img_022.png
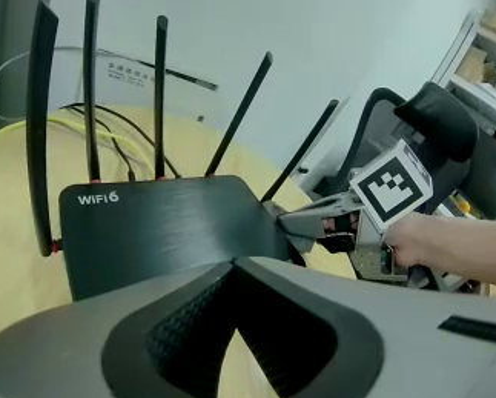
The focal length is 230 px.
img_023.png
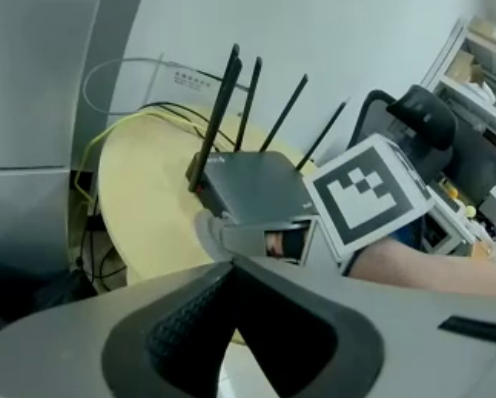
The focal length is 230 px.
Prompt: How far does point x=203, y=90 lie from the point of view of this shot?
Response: Point x=203, y=90 sits about 60.0 cm away.

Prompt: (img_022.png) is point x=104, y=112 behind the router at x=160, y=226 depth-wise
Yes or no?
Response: Yes.

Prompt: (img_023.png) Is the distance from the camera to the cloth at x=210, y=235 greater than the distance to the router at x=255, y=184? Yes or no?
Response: No.

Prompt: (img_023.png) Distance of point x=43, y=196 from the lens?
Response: Its depth is about 30.8 cm.

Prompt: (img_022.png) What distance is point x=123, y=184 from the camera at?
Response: Roughly 23.8 cm.

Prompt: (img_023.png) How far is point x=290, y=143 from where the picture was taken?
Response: 99.5 cm.

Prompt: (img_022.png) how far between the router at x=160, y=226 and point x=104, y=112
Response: About 27.6 cm.

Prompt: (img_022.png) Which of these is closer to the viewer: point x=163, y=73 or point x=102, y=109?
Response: Point x=163, y=73, it seems.

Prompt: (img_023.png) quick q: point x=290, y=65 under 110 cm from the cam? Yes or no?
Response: Yes.

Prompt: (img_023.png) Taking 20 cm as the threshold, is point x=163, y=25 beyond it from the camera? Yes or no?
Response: Yes.

